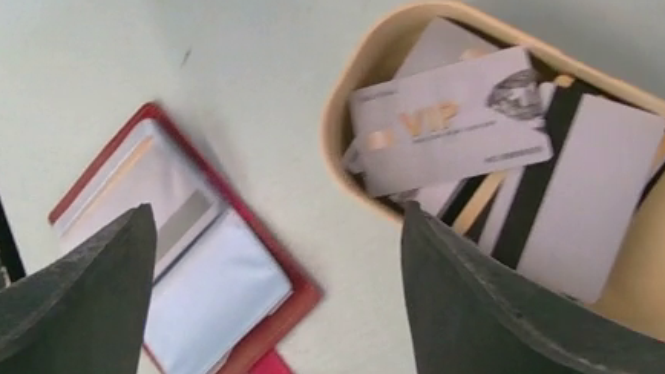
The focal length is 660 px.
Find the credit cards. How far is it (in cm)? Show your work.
Position in the image: (486, 146)
Opposite edges: (345, 152), (541, 100)
Size in the image = √((541 - 345)² + (152 - 100)²) = 203 px
True size ≈ 9.4 cm
Depth = focal length · true size / size in the image = 660 · 9.4 / 203 = 30.6 cm
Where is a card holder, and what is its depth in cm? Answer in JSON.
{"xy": [189, 270], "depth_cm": 37.5}
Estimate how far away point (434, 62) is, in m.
0.317
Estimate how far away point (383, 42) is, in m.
0.320
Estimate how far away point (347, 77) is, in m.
0.318
